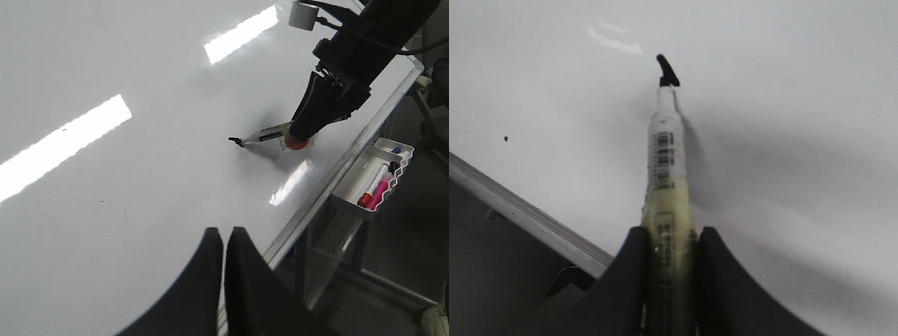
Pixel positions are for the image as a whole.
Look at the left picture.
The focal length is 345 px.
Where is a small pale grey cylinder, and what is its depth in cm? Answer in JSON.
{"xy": [305, 14], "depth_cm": 33.2}
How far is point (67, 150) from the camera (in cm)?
33.0
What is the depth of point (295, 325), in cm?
6.4
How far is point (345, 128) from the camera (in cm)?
53.9
